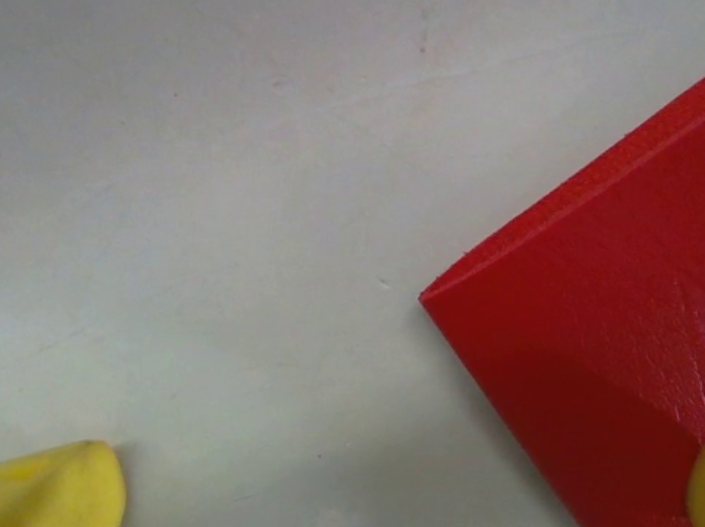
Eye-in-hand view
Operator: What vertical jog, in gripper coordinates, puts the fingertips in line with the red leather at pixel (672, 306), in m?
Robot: 0.028 up
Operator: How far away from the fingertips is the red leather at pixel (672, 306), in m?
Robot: 0.049
